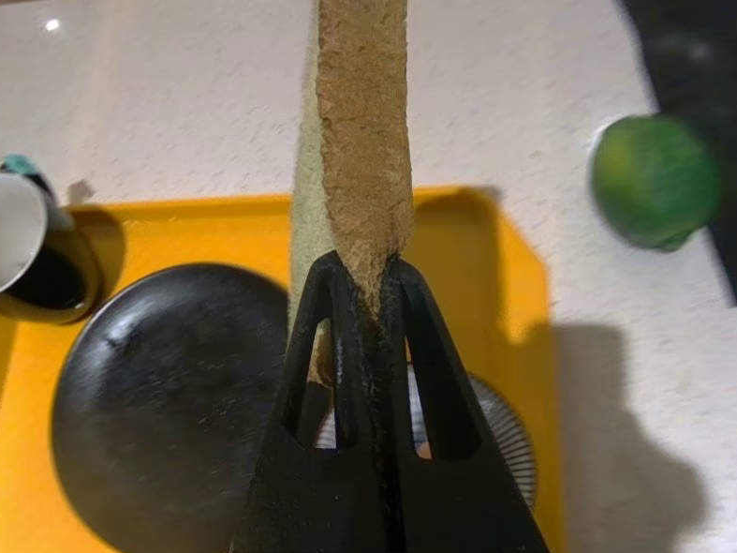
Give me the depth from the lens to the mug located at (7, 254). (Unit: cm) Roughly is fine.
around 44 cm
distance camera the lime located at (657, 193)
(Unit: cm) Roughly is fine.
around 36 cm
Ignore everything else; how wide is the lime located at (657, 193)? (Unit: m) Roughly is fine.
around 0.08 m
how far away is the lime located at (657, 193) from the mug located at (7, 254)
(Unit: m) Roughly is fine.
around 0.44 m
